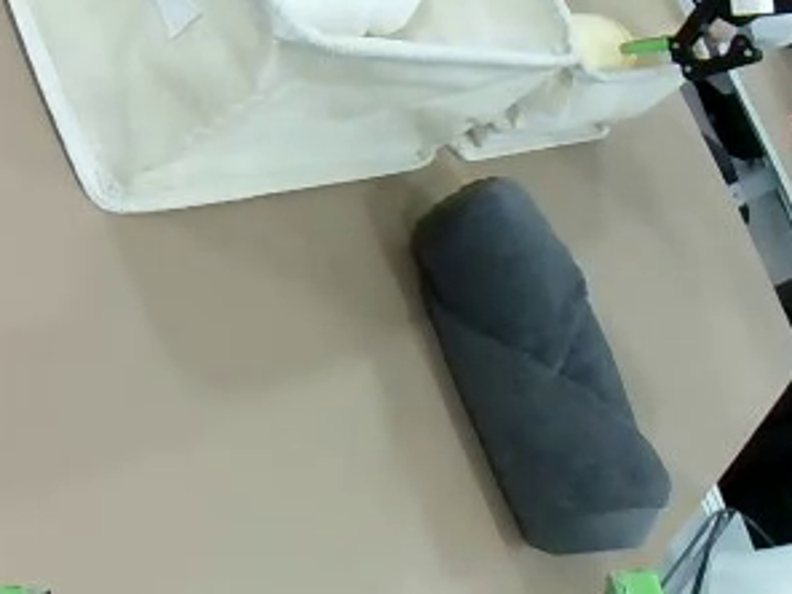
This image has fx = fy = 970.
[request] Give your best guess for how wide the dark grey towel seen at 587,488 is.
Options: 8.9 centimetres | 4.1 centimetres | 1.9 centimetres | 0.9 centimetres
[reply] 8.9 centimetres
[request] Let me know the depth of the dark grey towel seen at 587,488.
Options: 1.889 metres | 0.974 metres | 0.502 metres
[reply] 0.502 metres
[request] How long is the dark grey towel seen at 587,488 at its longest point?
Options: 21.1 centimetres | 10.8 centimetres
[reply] 21.1 centimetres
